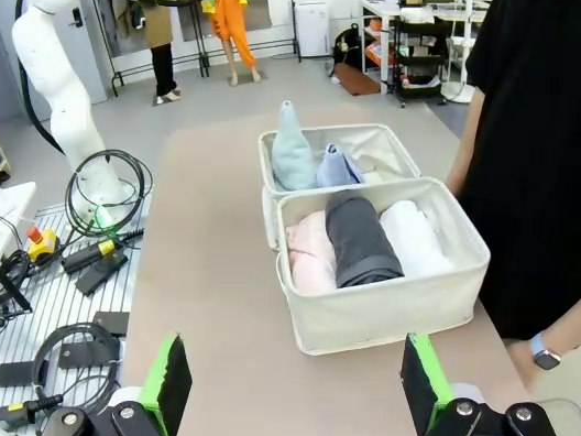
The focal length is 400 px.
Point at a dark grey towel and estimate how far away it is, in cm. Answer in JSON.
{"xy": [366, 259], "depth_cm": 52.2}
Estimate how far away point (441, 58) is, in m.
2.964
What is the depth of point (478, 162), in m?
0.603
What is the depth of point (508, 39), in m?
0.458
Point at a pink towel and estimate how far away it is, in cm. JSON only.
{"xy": [313, 257], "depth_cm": 61.0}
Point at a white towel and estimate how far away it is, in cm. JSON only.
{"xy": [410, 233], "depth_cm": 63.5}
